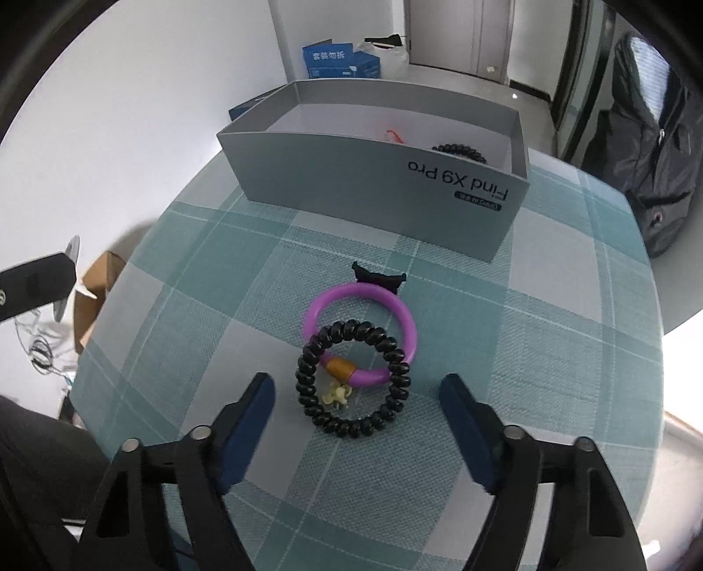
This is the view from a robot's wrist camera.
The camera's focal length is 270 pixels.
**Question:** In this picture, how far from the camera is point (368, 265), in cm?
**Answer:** Roughly 15.3 cm

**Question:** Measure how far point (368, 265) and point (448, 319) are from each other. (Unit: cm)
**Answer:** Roughly 5.3 cm

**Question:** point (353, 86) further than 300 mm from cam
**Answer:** No

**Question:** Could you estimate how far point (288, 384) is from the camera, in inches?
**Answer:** Roughly 5.0 in

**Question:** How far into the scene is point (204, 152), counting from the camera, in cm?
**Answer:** Roughly 76.3 cm

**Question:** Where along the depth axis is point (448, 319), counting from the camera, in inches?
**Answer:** Roughly 5.3 in

